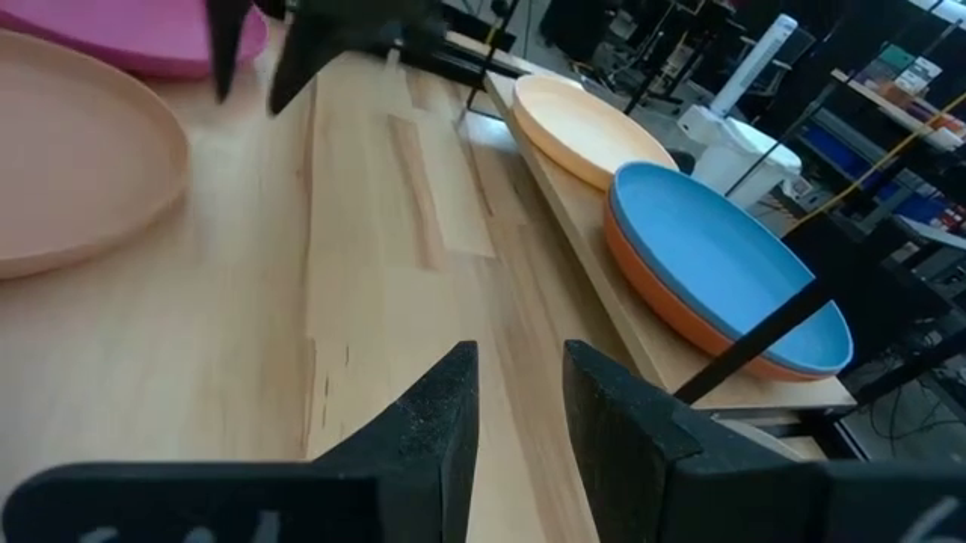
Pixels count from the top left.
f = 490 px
distance, fingertips to the rust-orange plate at x=681, y=314 - 205 mm.
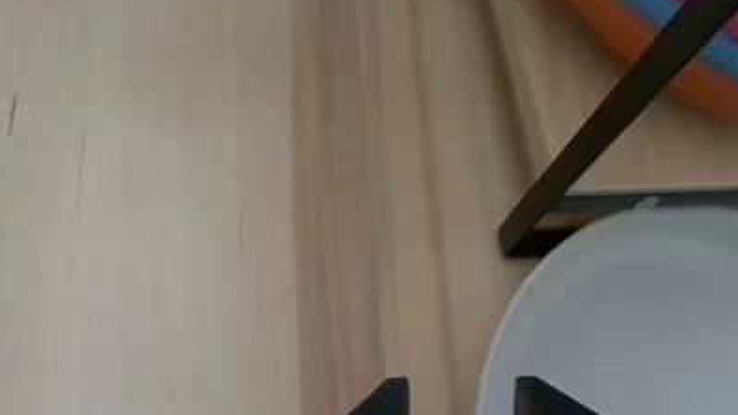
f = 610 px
distance, fingertips to the cream-white plate at x=714, y=404 - 152 mm.
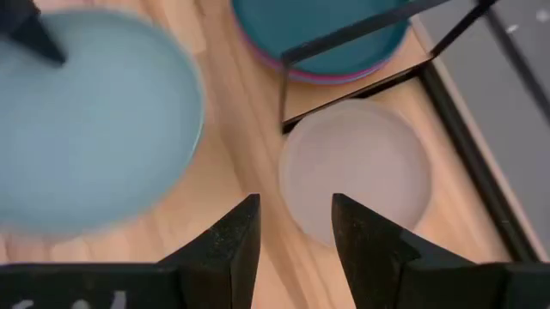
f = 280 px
distance, fingertips to the cream-white plate at x=356, y=167 - 261 mm.
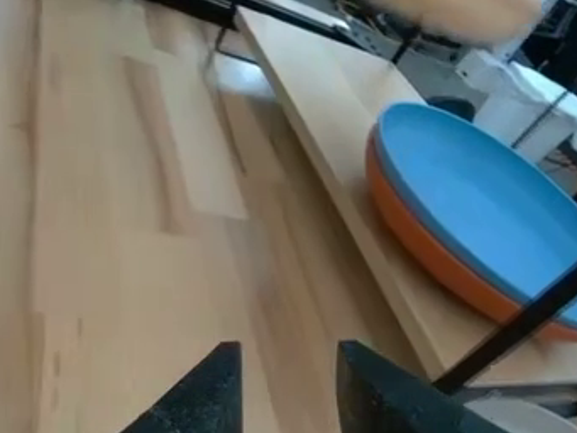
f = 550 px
distance, fingertips to the rust-orange plate at x=437, y=261 - 202 mm.
